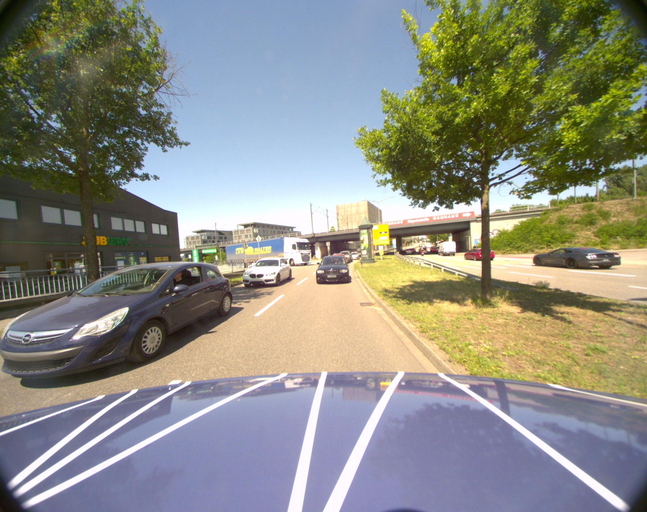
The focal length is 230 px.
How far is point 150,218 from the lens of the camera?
22.3m

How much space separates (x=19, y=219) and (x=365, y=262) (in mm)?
25185

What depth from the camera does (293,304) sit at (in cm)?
762

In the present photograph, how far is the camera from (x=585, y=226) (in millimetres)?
30595

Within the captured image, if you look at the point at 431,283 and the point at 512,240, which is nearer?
the point at 431,283

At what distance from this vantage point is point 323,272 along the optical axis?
11.8 m

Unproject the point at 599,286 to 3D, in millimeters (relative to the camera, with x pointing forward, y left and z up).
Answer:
(9016, -10895, -1089)

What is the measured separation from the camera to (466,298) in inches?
286

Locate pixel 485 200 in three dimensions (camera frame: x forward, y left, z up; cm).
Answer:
(536, -379, 136)

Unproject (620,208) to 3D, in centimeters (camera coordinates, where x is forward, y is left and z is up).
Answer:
(3145, -4098, 691)

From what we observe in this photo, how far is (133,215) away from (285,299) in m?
20.2

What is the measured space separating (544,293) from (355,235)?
50.9 m

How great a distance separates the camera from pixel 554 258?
15.5 meters

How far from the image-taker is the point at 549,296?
6866 mm

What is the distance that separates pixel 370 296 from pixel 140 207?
23.7 metres

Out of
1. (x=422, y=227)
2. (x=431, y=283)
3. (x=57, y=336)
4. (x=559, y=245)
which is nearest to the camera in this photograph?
(x=57, y=336)

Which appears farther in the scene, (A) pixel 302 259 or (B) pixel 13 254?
(A) pixel 302 259

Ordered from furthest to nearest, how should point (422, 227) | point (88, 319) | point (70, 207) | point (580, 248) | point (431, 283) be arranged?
point (422, 227), point (580, 248), point (70, 207), point (431, 283), point (88, 319)

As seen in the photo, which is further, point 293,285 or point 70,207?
point 70,207

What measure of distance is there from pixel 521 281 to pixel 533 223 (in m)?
33.3

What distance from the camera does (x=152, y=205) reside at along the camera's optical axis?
890 inches

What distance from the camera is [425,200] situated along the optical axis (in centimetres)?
609

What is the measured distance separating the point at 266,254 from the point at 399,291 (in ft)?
91.0
